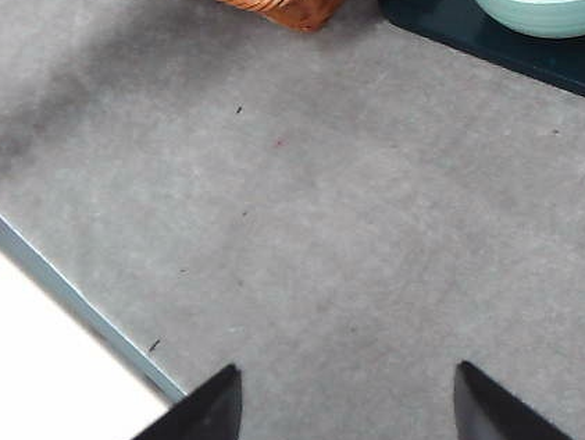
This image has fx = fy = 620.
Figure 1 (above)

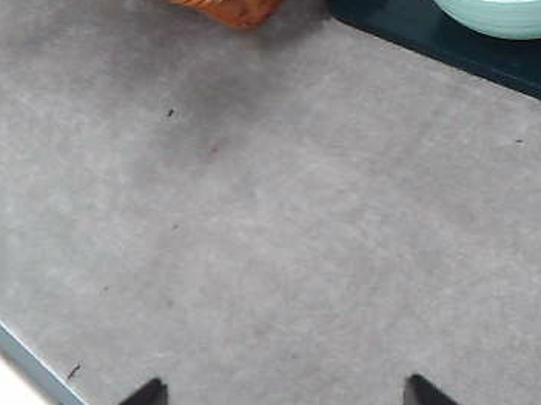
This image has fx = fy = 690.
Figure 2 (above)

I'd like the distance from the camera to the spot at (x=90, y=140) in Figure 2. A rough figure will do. 43 centimeters.
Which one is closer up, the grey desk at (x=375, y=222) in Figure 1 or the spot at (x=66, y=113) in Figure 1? The grey desk at (x=375, y=222) in Figure 1.
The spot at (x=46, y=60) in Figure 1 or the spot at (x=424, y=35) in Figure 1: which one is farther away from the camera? The spot at (x=46, y=60) in Figure 1.
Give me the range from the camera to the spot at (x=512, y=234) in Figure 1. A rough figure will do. 31 centimeters.
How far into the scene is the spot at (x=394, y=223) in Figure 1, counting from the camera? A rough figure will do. 34 centimeters.
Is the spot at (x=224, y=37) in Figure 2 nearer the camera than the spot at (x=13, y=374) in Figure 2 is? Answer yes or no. No.
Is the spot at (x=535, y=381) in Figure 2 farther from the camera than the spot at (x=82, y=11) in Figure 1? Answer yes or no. No.
